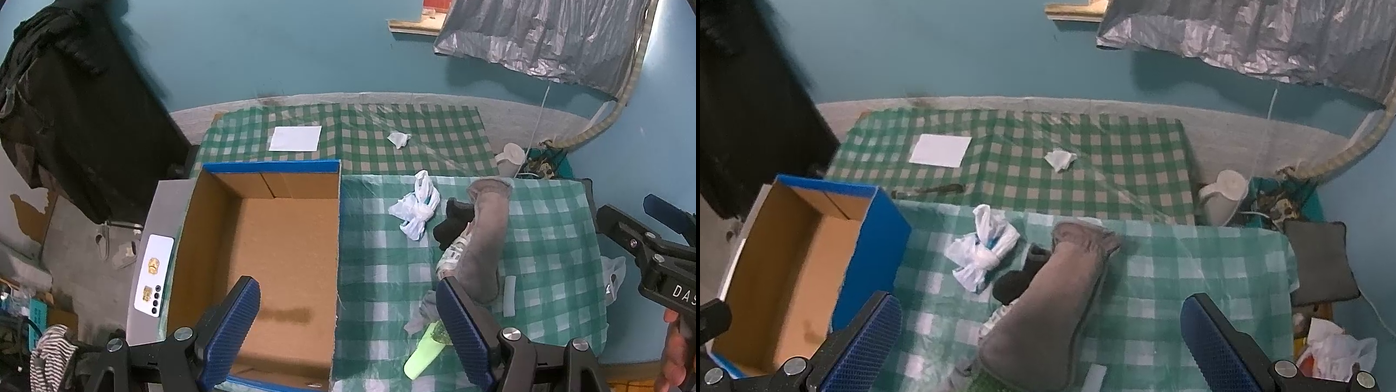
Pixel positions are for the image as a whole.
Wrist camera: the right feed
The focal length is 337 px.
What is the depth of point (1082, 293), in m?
0.336
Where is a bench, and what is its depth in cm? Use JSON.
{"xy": [1150, 339], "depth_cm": 36.4}
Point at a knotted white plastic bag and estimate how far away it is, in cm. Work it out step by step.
Position in the image: (982, 255)
Edges: (956, 279), (1004, 214)
Span in pixels = sqrt((1004 - 956)**2 + (279 - 214)**2) = 81 px
True span ~ 10.2 cm
Depth = focal length * true span / span in pixels = 337 * 10.2 / 81 = 42.4 cm
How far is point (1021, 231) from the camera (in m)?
0.456
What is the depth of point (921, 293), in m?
0.416
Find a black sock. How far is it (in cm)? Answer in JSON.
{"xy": [1020, 279], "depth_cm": 38.3}
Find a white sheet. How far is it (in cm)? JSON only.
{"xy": [941, 150], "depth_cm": 100.4}
